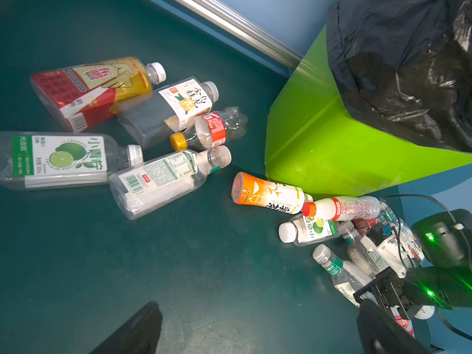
Which sits closer to the frame's left border: the yellow cap at (177, 138) or the white-capped bottle at (37, 160)? Return JSON.
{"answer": "the white-capped bottle"}

If the camera image is displayed rotated a half-turn, which side, left or right, would the yellow cap at (177, 138) be on relative to the white-capped bottle at (37, 160)? Return JSON.
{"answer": "left"}

